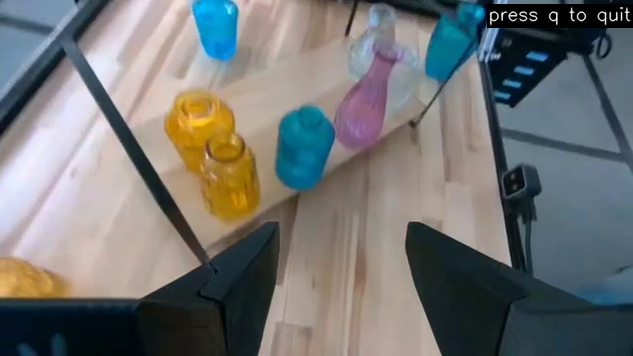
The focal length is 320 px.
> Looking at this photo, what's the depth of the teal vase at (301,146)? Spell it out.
thirteen inches
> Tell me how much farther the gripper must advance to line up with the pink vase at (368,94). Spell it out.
twelve inches
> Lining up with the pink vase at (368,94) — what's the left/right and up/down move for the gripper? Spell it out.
two inches to the right, one inch up
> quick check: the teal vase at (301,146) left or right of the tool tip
left
